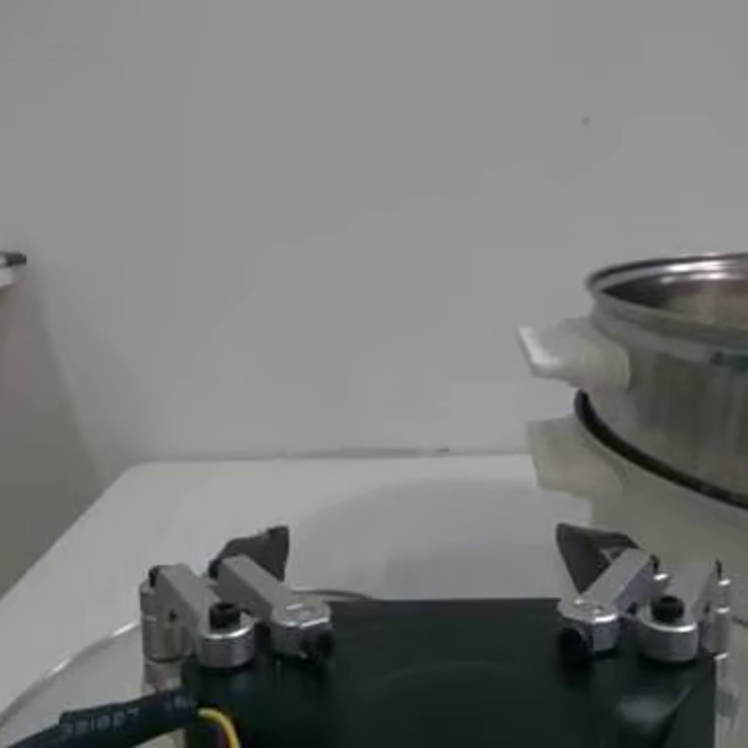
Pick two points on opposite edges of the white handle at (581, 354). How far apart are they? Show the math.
Physical size ~ 4.5 cm
Edge pixels: (527, 359), (624, 351)
Apparent size = sqrt((624 - 527)**2 + (359 - 351)**2) = 97 px
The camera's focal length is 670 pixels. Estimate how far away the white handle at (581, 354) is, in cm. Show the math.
Depth = focal length * physical size / apparent size = 670 * 4.5 / 97 = 31.1 cm
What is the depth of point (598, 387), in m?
0.317
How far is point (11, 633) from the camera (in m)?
0.443
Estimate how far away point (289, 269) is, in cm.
65.2
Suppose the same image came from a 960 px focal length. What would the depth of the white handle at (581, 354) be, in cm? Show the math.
Depth = focal length * physical size / apparent size = 960 * 4.5 / 97 = 44.5 cm
